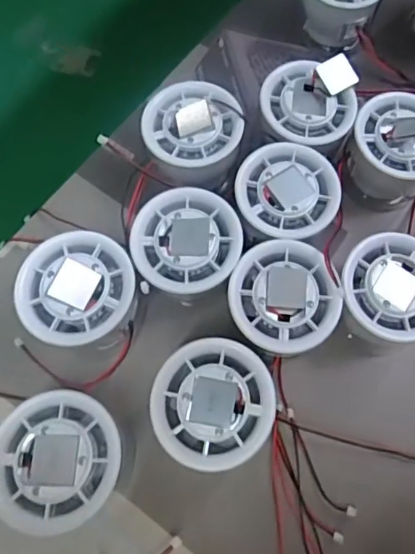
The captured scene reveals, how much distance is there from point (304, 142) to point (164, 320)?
132 mm

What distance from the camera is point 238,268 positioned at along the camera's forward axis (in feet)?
0.94

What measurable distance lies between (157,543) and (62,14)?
0.41m

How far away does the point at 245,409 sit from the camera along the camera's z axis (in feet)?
0.88

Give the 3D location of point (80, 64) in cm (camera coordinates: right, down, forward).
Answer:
(-9.4, -15.9, 40.2)

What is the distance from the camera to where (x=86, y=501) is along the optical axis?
0.858 ft

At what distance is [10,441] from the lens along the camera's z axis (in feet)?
0.89

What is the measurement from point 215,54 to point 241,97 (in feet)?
0.14

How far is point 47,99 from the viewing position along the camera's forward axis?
1.704 feet

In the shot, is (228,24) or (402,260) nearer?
(402,260)

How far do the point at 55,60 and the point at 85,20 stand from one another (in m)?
0.08

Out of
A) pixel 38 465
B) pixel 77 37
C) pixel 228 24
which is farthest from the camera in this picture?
pixel 77 37

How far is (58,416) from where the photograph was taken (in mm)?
271

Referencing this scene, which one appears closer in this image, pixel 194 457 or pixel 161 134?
pixel 194 457

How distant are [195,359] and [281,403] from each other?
0.07 metres

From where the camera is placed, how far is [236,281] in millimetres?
286

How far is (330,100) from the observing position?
310 mm

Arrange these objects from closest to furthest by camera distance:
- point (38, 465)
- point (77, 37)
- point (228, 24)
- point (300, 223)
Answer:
point (38, 465) → point (300, 223) → point (228, 24) → point (77, 37)

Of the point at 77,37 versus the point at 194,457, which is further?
the point at 77,37

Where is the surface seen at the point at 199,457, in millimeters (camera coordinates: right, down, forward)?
(-3, 81, 264)

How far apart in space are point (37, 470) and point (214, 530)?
0.10m

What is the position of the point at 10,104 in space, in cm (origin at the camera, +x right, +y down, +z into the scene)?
(-19.1, -16.9, 53.4)

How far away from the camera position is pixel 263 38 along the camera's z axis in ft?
1.27
